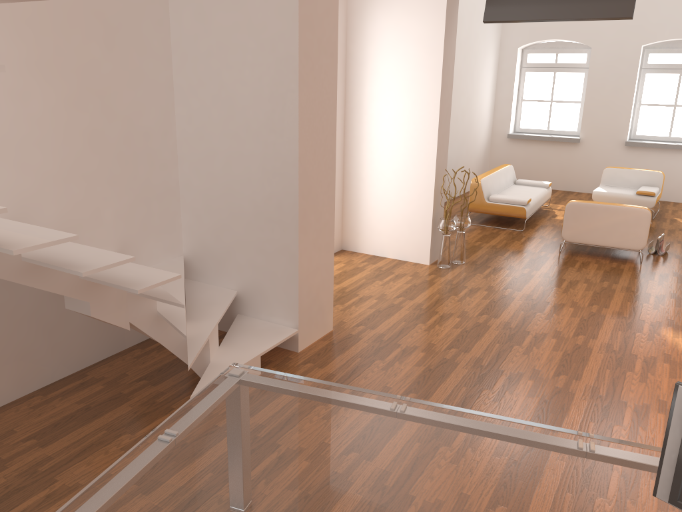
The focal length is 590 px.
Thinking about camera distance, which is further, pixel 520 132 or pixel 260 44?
pixel 520 132

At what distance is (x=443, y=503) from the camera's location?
178 centimetres

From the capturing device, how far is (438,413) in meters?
2.26

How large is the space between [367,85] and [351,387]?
4.67m

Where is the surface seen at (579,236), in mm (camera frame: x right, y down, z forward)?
(2805, -231, 6939)

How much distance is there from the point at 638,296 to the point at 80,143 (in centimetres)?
509

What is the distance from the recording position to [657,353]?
4.53 m

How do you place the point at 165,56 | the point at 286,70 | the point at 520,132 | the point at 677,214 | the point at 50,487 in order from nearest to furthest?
the point at 50,487, the point at 286,70, the point at 165,56, the point at 677,214, the point at 520,132

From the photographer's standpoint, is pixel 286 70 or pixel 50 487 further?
pixel 286 70

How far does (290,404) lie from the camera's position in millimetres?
2298

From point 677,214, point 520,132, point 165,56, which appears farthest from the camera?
point 520,132

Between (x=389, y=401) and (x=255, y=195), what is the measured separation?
2319 millimetres

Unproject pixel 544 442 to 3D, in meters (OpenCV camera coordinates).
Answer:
(0.72, 0.66, 2.09)

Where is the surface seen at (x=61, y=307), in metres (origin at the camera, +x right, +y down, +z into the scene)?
(-1.83, 0.34, 3.88)

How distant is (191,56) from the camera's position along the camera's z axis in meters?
4.25

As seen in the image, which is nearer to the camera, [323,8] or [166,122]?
[323,8]

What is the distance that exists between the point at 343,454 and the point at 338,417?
8.9 inches

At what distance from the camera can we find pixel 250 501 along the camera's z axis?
1.77 m

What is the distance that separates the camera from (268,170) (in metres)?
4.15

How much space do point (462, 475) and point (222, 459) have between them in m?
0.79

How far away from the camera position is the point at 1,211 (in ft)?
7.51

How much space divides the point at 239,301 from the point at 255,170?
1.05 m

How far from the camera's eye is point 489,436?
6.95ft
